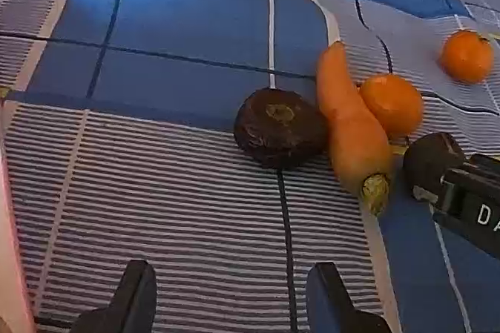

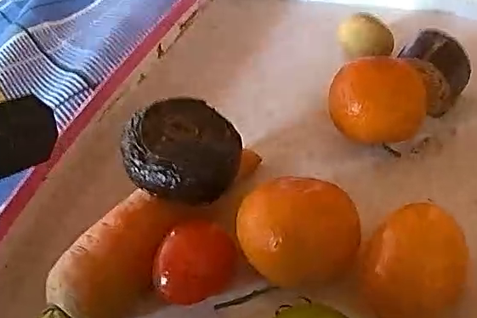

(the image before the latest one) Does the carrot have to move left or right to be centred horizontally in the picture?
Left.
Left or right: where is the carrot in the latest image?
Left.
